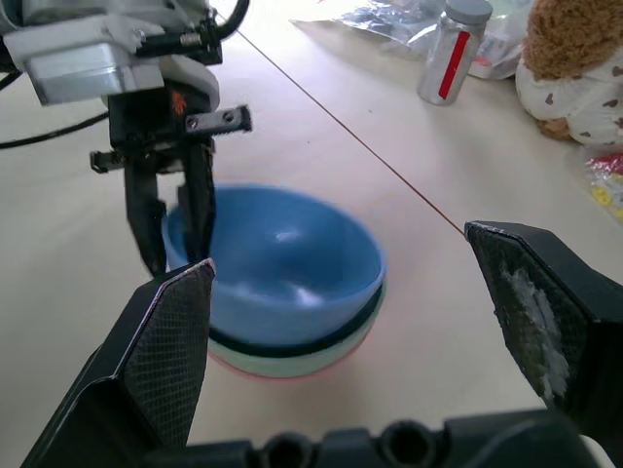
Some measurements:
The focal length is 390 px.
[request] is the spot at pixel (413,166) behind the green bowl at (335,349) depth-wise
[reply] Yes
[request] Of the spot at pixel (65,76) and the pink bowl at (291,372), which has the smaller depth?
[reply] The spot at pixel (65,76)
[request] How far away from the viewer does the spot at pixel (576,300) sit?
[reply] 60 millimetres
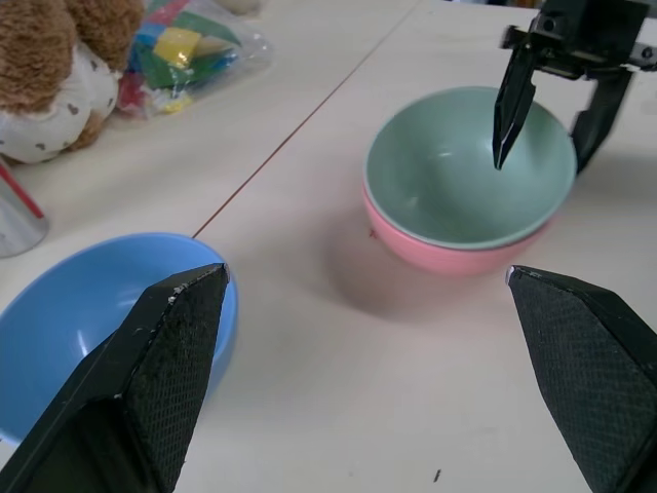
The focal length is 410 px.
[request] is the spot at pixel (185,364) behind the pink bowl at (441,252) depth-wise
[reply] No
[request] Of the spot at pixel (403,30) and the spot at pixel (210,345), which has the smaller depth?
[reply] The spot at pixel (210,345)
[request] How far away from the viewer does the spot at pixel (154,375) sit?
[reply] 63 millimetres
